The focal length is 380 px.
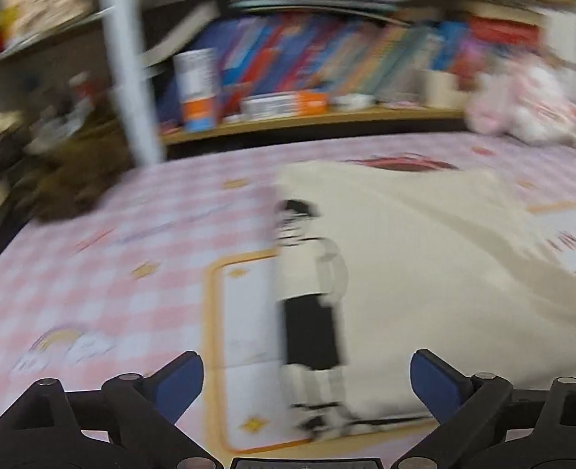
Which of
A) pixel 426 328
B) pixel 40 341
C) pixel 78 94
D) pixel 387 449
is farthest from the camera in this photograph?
pixel 78 94

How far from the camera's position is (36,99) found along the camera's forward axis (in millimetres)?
741

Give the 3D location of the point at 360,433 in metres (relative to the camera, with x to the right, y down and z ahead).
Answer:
(0.040, 0.111, 0.189)

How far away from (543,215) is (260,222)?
1.099 feet

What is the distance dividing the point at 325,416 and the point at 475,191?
313 mm

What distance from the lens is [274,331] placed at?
0.272 m

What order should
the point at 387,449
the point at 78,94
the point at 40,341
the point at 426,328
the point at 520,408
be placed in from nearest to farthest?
the point at 520,408
the point at 387,449
the point at 426,328
the point at 40,341
the point at 78,94

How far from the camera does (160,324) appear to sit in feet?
0.956

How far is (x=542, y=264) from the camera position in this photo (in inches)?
11.05

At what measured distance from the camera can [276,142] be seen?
26.79 inches

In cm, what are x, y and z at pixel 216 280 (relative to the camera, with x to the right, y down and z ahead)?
(-6.4, 4.1, 33.4)

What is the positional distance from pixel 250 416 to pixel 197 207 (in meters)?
0.309

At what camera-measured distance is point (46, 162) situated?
0.473m

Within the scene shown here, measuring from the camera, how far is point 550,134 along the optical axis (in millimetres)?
563

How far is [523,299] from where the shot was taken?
24.2 cm

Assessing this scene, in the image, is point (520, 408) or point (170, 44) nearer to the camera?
point (520, 408)

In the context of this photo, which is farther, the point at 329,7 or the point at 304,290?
the point at 329,7

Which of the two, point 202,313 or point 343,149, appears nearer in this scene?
point 202,313

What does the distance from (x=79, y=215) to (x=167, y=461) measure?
21.07 inches

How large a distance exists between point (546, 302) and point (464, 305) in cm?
7.6

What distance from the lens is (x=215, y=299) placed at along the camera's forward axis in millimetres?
312

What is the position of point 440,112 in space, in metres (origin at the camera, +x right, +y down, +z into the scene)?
(0.289, -0.241, 0.663)

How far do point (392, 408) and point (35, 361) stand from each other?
0.950 feet
